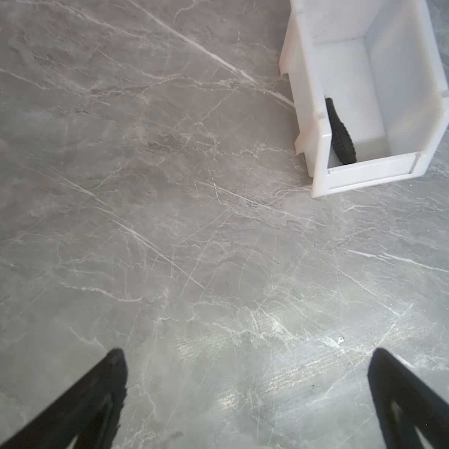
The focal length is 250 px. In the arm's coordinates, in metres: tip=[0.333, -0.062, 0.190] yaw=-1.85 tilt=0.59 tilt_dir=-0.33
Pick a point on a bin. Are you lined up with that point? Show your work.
Bin: pixel (369, 174)
Spot straight below the gripper: (243, 293)
Gap right in the picture ≈ 0.126 m
Gap up in the picture ≈ 0.113 m
Picture right, in the arm's axes = (cos(yaw), sin(yaw)) = (cos(-1.85), sin(-1.85)) = (-0.276, -0.961)
Picture up, in the arm's axes = (-sin(yaw), cos(yaw)) = (0.961, -0.276)
Move = gap right × picture right + gap up × picture up = 0.126 × (-0.276, -0.961) + 0.113 × (0.961, -0.276) = (0.074, -0.152) m
Target = tip + move = (0.333, -0.062) + (0.074, -0.152) = (0.407, -0.214) m
Distance to move = √(0.074² + (-0.152)²) = 0.169 m
Lined up (within 0.02 m)? 0.169 ≥ 0.02, so no
